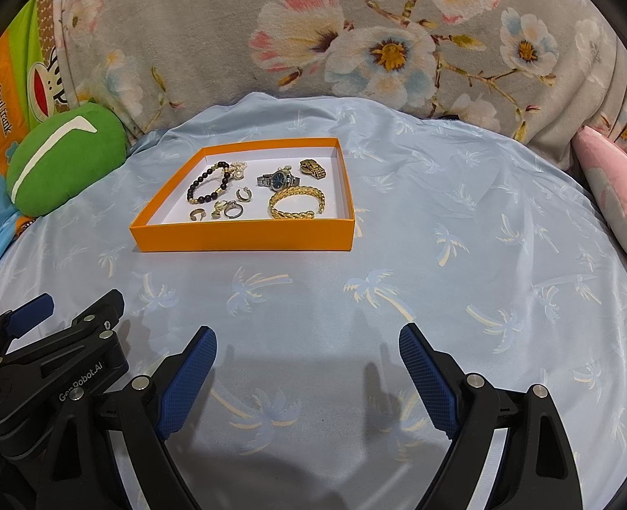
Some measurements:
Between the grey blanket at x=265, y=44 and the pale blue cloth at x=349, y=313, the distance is 19.0 inches.
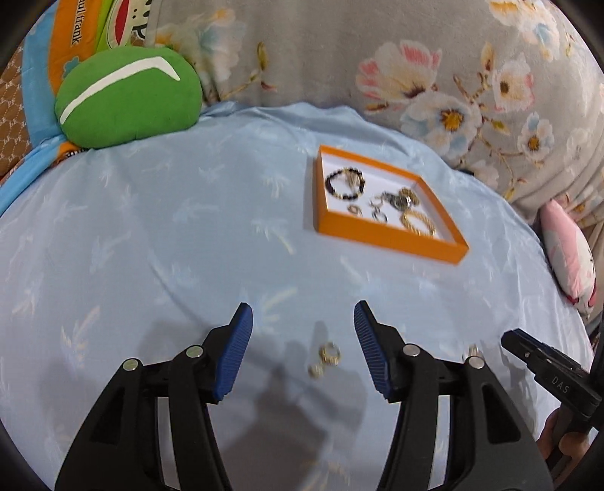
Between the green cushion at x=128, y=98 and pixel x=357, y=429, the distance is 22.2 inches.
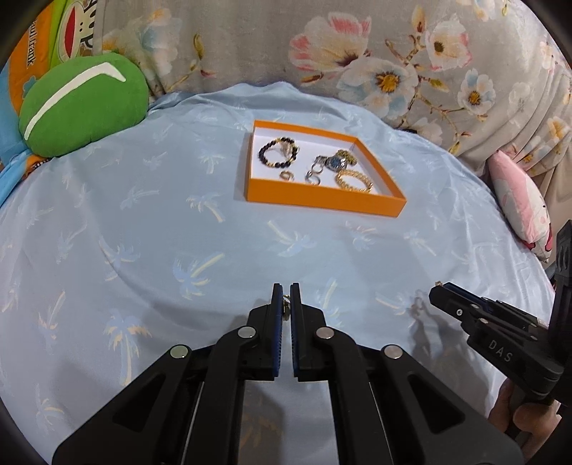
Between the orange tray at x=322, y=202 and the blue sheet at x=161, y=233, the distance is 7.0 inches.
